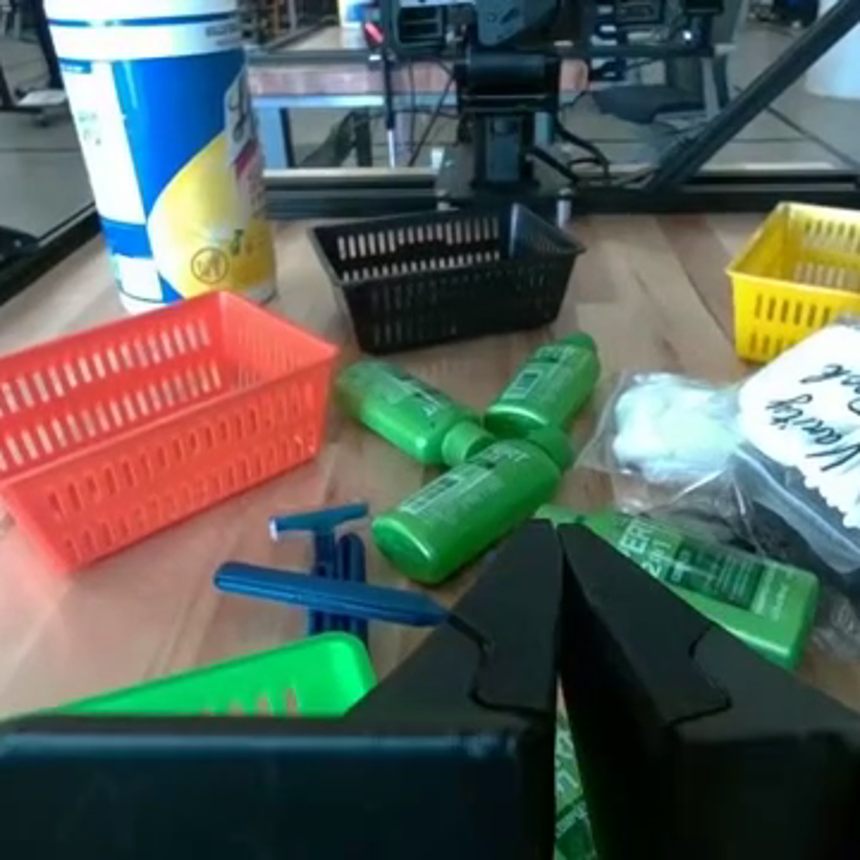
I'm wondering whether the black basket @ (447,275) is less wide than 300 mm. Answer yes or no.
yes
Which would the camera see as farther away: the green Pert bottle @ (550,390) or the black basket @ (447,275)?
the black basket
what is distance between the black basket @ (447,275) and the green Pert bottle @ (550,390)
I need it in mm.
117 mm
